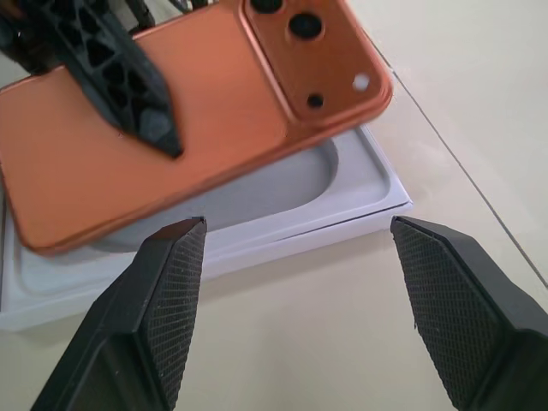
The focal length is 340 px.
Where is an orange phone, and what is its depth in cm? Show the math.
Location: (269, 77)
Endpoints: (152, 28), (215, 185)
Apparent size = √((215 − 152)² + (185 − 28)²) = 169 px
Actual size ≈ 7.0 cm
Depth = focal length × actual size / apparent size = 340 × 7.0 / 169 = 14.1 cm
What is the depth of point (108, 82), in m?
0.123
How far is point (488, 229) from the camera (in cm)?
18.2
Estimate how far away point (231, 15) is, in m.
0.140
